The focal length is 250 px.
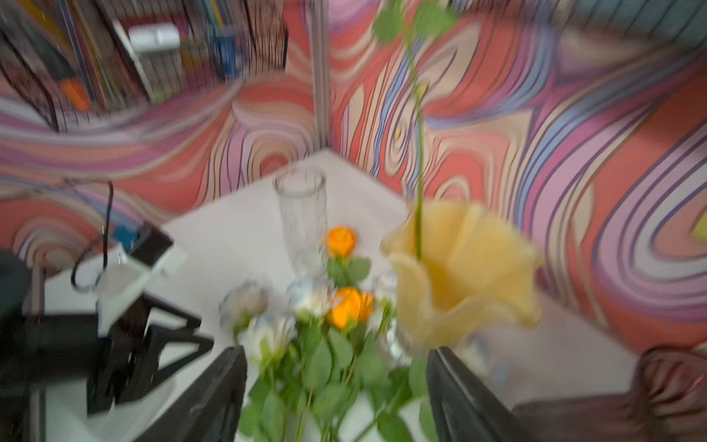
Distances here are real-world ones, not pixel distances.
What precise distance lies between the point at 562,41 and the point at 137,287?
1.924 feet

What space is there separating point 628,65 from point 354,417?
0.548 metres

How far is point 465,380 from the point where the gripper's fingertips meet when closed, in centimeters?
4.2

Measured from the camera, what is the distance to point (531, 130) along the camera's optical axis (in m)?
0.409

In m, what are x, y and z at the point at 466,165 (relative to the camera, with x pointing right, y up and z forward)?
(0.262, 0.107, 0.519)

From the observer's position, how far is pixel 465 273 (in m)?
0.305

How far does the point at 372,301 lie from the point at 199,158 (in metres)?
0.519

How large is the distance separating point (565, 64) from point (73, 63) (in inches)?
26.31

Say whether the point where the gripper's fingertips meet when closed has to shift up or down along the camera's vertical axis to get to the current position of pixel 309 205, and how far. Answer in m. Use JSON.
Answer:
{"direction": "up", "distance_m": 0.071}

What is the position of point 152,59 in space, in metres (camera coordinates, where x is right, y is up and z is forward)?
(-0.263, 0.209, 0.343)

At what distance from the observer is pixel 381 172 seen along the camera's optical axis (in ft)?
2.363

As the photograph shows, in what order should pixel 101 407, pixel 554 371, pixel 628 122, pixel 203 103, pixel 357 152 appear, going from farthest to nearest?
1. pixel 357 152
2. pixel 203 103
3. pixel 554 371
4. pixel 628 122
5. pixel 101 407

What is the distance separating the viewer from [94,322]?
0.732 feet

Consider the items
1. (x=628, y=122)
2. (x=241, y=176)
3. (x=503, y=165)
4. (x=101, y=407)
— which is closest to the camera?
(x=101, y=407)

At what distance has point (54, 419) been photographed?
332 millimetres

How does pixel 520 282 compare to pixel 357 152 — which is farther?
pixel 357 152

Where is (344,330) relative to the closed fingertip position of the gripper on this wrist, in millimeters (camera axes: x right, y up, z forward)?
(4, -107, 284)

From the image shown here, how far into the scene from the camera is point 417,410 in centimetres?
34.3

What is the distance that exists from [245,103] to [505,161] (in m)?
0.592

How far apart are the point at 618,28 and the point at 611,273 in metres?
0.332

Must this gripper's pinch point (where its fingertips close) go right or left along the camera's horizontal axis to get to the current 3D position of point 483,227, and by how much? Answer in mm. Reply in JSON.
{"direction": "right", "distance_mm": 157}

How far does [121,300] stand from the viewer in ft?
0.749

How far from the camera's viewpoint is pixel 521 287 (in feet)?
0.702

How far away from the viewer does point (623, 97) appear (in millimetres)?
320

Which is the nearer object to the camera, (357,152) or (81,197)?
(81,197)

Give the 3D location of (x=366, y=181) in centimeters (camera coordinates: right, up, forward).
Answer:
(6.9, 10.3, 68.9)

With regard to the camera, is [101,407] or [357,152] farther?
[357,152]
